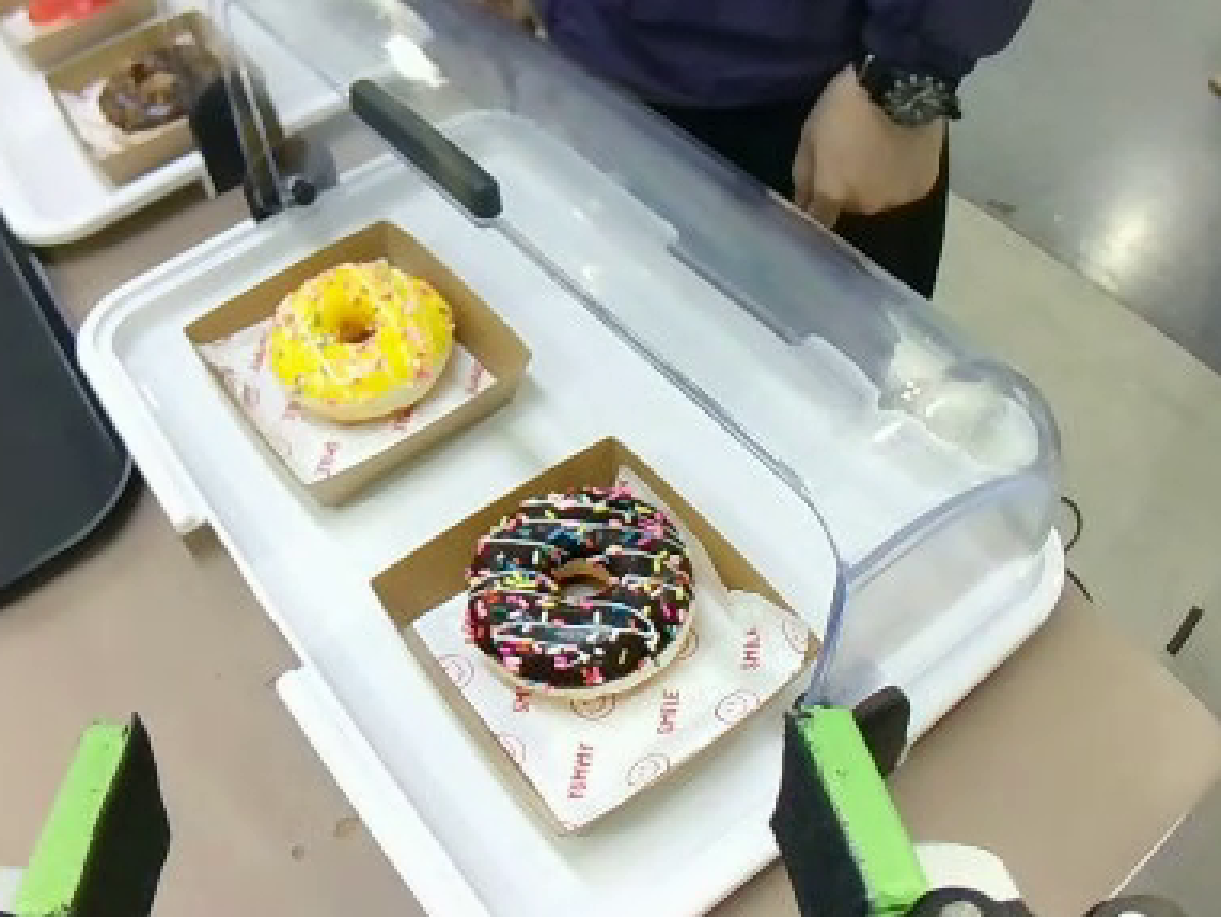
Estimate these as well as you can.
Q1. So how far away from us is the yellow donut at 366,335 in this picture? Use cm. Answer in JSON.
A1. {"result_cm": 59.0}

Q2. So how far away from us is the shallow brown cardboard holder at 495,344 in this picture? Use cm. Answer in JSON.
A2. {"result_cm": 57.5}

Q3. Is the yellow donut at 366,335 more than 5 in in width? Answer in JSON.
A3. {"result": false}

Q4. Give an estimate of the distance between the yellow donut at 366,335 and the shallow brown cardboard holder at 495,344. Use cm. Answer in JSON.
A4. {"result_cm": 6.9}

